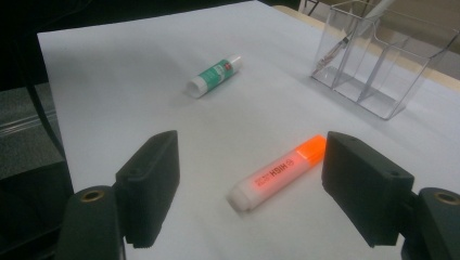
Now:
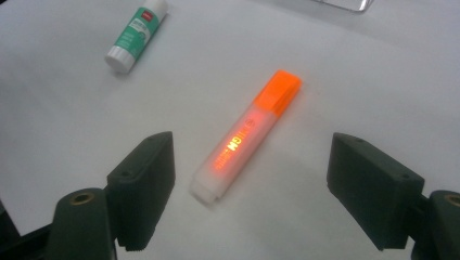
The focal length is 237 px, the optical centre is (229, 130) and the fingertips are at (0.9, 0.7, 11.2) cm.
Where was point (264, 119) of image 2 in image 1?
[301, 164]
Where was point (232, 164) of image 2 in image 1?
[269, 186]
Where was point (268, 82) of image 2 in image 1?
[308, 140]
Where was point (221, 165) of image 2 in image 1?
[261, 183]
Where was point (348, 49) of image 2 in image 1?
[372, 140]
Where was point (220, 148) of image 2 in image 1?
[263, 171]
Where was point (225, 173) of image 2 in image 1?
[262, 190]
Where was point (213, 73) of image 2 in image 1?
[265, 121]
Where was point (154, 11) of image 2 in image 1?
[233, 65]
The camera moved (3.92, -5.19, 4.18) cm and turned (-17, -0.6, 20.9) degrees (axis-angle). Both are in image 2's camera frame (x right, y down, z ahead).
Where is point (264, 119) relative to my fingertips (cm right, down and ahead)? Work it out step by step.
Same point in image 1: (301, 164)
Lens distortion: small
With the camera's turn undone = (301, 164) rotated by (17, 0.6, -20.9) degrees = (300, 66)
Disparity in y = 66 - 119 = -53 px
Pixels from centre = 66 - 130 = -64 px
Depth = (focal length * move down - pixels from centre * move ahead) / disparity = (237 * (-5.19) - (-64) * 4.18) / (-53) = (-1230.03 - (-267.52)) / (-53) = -962.51 / (-53) = 18.2 cm
Right of the camera = (x - centre x) * depth / focal length = (264 - 229) * 18.2 / 237 = 2.7 cm
Down from the camera = (y - centre y) * depth / focal length = (119 - 130) * 18.2 / 237 = -0.8 cm
From the fingertips = (right, down, depth) - fingertips = (2.7, -0.8, 18.2) - (0.9, 0.7, 11.2) = (1.8, -1.5, 7.0) cm
Between the fingers? no
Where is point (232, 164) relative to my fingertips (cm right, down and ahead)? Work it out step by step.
Same point in image 1: (269, 186)
Lens distortion: small
With the camera's turn undone = (269, 186) rotated by (17, 0.6, -20.9) degrees = (275, 98)
Disparity in y = 98 - 164 = -66 px
Pixels from centre = 98 - 130 = -32 px
Depth = (focal length * move down - pixels from centre * move ahead) / disparity = (237 * (-5.19) - (-32) * 4.18) / (-66) = (-1230.03 - (-133.76)) / (-66) = -1096.27 / (-66) = 16.6 cm
Right of the camera = (x - centre x) * depth / focal length = (232 - 229) * 16.6 / 237 = 0.2 cm
Down from the camera = (y - centre y) * depth / focal length = (164 - 130) * 16.6 / 237 = 2.4 cm
From the fingertips = (right, down, depth) - fingertips = (0.2, 2.4, 16.6) - (0.9, 0.7, 11.2) = (-0.7, 1.7, 5.4) cm
Between the fingers? no
